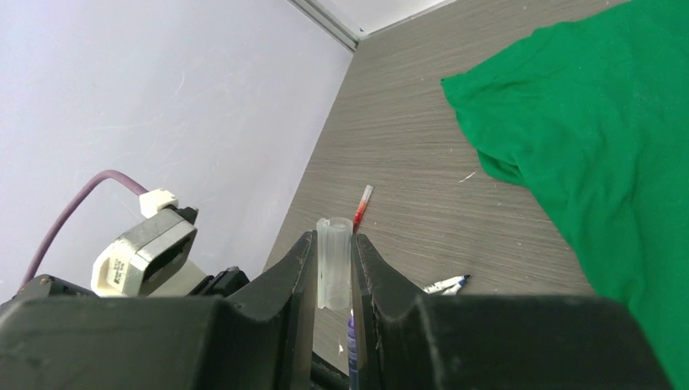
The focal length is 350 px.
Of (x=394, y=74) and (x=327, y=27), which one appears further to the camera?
(x=327, y=27)

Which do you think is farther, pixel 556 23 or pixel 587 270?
pixel 556 23

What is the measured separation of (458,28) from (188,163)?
1.830ft

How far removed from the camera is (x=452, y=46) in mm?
561

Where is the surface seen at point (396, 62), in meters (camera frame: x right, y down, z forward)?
(0.109, -0.263, 0.671)

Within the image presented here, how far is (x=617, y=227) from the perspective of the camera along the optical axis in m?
0.273

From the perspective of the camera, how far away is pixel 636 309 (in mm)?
255

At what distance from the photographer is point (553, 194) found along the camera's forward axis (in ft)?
1.017

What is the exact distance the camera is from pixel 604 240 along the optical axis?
0.900 ft

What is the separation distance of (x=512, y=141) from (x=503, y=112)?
2.19 inches

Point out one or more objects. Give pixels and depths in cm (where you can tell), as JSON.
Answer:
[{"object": "red-tipped pen", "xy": [362, 207], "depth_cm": 57.2}, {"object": "clear cap", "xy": [334, 264]}]

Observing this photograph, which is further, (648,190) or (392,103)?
(392,103)

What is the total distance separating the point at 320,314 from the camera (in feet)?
1.830

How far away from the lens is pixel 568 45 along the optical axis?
0.382m

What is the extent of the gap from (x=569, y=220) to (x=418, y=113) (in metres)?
0.318

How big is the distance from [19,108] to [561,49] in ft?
2.561

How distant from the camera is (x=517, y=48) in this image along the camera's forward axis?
1.436 feet

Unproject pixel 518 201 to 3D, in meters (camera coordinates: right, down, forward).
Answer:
(0.192, 0.003, 0.377)
